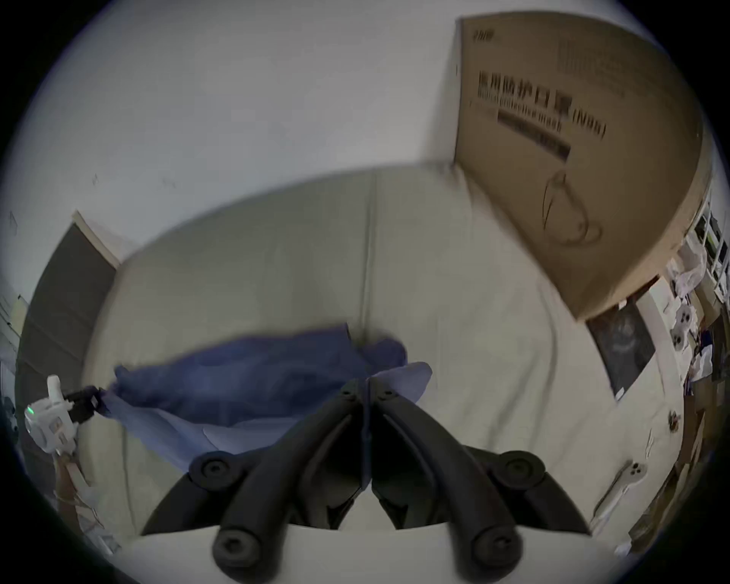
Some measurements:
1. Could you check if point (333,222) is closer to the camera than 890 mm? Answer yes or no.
Yes.
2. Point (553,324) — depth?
~252 mm.
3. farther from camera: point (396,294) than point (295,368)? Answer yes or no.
Yes.
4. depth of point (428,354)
~255 mm.
